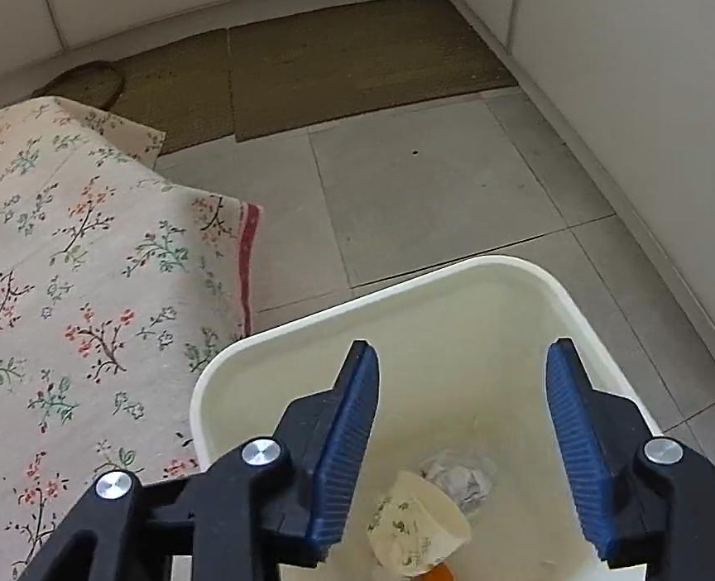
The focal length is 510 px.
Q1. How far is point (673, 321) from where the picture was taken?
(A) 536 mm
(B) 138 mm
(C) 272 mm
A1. (A) 536 mm

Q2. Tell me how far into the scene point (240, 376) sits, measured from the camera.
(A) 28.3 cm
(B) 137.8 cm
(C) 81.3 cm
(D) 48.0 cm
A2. (A) 28.3 cm

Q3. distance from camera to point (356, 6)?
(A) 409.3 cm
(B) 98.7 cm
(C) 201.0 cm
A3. (B) 98.7 cm

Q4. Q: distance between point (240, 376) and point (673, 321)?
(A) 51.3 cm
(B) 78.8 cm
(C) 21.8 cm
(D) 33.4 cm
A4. (A) 51.3 cm

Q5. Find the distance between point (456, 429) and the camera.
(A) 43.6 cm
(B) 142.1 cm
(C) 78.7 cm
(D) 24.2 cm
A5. (A) 43.6 cm

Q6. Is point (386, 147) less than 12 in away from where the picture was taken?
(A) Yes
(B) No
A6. (B) No

